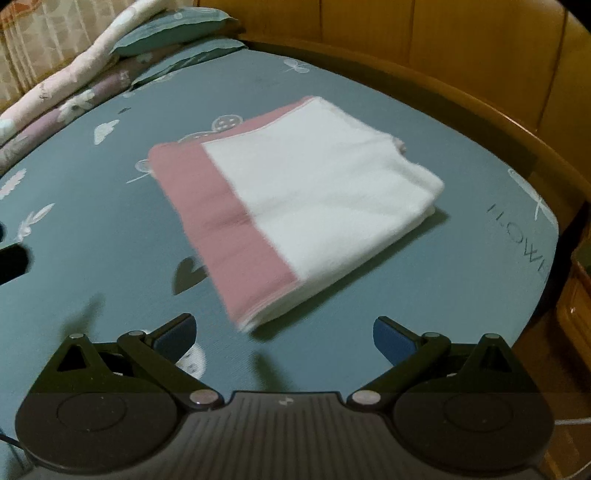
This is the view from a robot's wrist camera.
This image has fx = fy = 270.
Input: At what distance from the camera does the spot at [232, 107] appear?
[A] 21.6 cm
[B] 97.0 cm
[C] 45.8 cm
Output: [C]
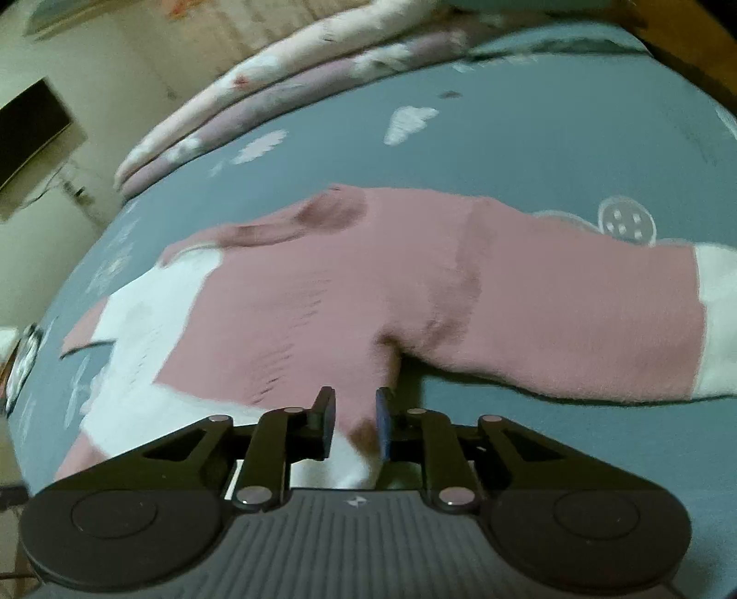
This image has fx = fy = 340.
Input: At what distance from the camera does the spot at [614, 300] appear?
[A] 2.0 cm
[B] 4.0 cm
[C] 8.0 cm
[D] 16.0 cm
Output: [D]
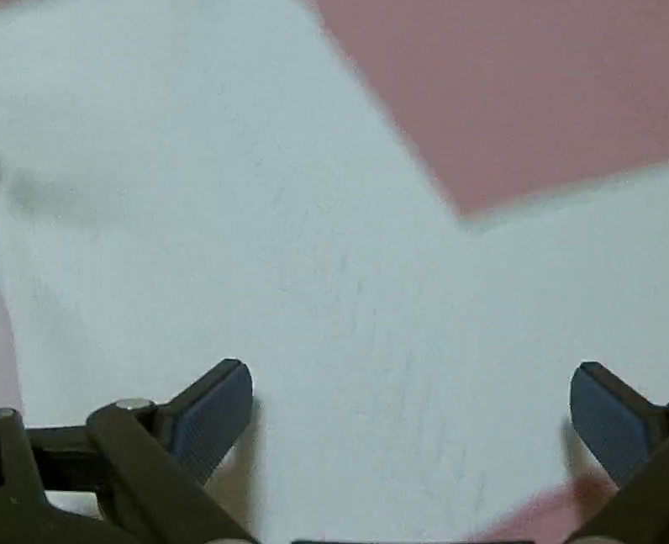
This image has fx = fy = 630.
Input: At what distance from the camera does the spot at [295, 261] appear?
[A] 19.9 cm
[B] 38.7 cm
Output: [A]
